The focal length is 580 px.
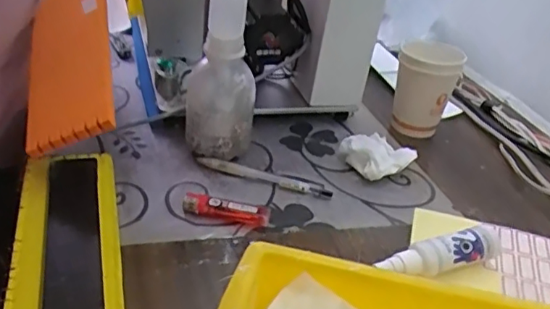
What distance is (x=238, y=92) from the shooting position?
1.836 feet

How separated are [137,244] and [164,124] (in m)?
0.20

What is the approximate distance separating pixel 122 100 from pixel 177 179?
0.20 metres

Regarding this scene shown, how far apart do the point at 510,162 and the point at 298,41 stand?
0.27 metres

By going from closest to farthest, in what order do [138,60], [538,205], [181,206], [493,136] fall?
[181,206] < [538,205] < [493,136] < [138,60]

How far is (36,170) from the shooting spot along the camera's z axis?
0.54 meters

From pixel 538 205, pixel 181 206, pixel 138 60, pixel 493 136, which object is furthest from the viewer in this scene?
pixel 138 60

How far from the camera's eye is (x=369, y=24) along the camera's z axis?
0.63 m

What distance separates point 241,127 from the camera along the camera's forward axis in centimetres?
57.9

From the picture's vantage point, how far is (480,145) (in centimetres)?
68.9

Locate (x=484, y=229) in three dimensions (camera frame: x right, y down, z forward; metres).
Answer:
(0.176, 0.063, 0.495)

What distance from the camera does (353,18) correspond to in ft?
2.08

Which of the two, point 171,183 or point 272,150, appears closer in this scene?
point 171,183

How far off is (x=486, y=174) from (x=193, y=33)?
39.8 centimetres

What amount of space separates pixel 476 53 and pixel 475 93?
0.11m

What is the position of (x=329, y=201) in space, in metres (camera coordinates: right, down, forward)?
(0.053, 0.046, 0.566)

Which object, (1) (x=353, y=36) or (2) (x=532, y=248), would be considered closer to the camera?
(2) (x=532, y=248)

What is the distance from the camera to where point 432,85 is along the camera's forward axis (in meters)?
0.66

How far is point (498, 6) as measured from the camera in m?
0.88

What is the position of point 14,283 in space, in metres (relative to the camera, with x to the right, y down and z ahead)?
(-0.188, 0.093, 0.404)

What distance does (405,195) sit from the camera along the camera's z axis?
58.6 centimetres

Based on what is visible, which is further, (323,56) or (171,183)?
(323,56)

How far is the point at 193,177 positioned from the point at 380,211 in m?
0.19
